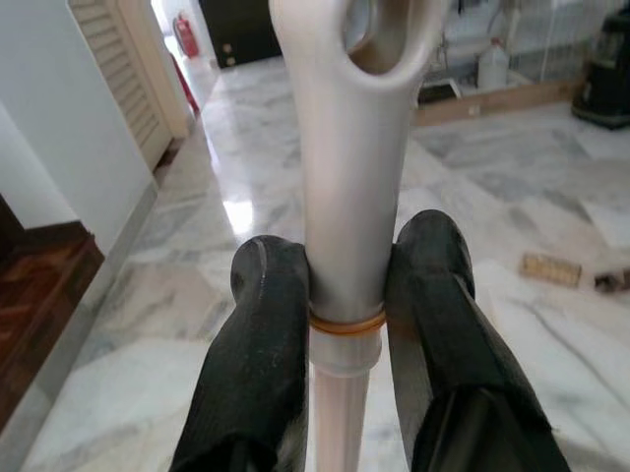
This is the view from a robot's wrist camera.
> Depth estimate for the broom handle at (349, 198), please. Measure in cm.
8.1 cm
> Let me know the depth of the point at (320, 268). Measure in cm.
9.0 cm
> Which is the more faraway one, the point at (366, 154) or the point at (399, 255)?
the point at (399, 255)
> Can you tell me which is farther away, the point at (50, 397) or the point at (579, 390)?
the point at (50, 397)
> What is the distance between the point at (366, 154) and the broom handle at (349, 198), measured point to point? Measure in cm.
1.0 cm
> How far is the point at (302, 109) from where the picture was taken? Measure in cm.
7.4 cm
> Depth estimate for the point at (374, 155), please. Measure in cm.
7.5 cm
